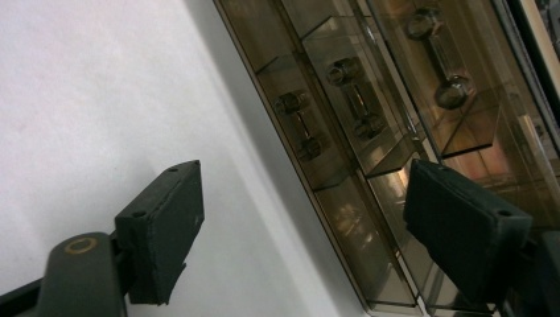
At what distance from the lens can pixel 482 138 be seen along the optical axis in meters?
0.10

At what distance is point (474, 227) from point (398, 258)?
0.268 ft

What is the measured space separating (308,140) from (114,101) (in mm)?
86

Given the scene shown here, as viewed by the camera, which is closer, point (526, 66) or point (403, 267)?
point (526, 66)

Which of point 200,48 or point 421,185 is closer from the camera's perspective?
point 421,185

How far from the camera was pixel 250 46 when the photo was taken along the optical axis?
0.486ft

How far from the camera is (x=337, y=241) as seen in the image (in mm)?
160

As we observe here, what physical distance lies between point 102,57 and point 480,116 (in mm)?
138

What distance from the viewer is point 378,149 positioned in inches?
4.95

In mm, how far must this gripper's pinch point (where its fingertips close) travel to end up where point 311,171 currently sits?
41

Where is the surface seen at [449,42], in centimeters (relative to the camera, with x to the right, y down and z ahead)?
(5.5, -3.8, 9.2)

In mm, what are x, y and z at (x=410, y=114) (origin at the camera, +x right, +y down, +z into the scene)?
(51, -18, 112)

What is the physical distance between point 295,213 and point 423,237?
0.07m

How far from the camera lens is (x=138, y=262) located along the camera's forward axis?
0.205ft

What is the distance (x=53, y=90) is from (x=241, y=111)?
0.07m

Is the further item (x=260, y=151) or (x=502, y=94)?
(x=260, y=151)

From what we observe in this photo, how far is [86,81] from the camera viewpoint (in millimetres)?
102

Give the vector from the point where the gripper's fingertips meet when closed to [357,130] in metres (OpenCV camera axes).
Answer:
(0.023, -0.020, 0.006)

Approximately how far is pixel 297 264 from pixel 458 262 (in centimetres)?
8.4

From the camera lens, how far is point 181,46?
0.13 meters

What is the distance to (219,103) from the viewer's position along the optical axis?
0.450ft

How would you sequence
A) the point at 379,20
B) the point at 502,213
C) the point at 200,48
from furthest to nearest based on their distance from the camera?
the point at 200,48 > the point at 379,20 > the point at 502,213

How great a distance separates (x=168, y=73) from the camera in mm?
124

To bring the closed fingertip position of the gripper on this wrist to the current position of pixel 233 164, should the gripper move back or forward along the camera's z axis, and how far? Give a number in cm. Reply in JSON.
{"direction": "forward", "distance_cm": 2.1}

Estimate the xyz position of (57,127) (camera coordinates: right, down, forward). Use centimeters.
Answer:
(-7.2, -1.0, 9.3)

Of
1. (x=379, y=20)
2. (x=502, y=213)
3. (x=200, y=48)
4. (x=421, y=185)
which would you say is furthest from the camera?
(x=200, y=48)

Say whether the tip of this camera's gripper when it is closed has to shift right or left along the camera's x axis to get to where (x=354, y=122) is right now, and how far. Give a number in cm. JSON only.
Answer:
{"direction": "right", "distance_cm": 2.2}
